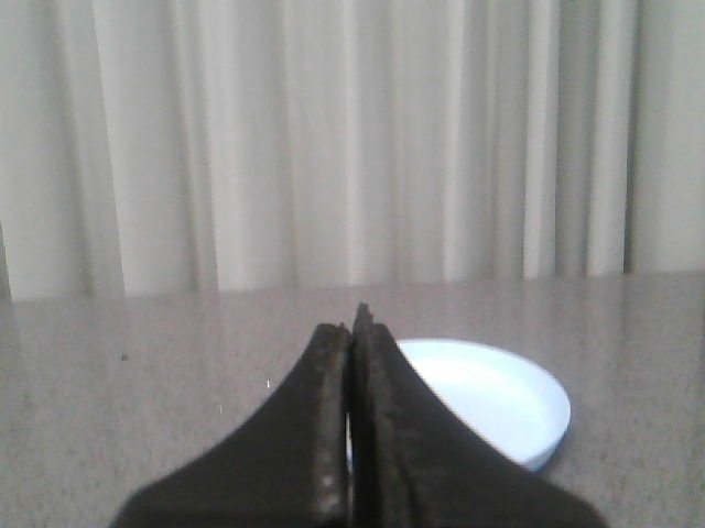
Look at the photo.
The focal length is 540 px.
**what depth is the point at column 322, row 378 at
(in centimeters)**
about 9 cm

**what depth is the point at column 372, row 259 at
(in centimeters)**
about 74 cm

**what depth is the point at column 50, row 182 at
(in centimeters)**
about 72 cm

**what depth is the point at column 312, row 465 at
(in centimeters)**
about 6 cm

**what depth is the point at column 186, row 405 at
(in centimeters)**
about 43 cm

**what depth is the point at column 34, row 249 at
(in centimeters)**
about 73 cm

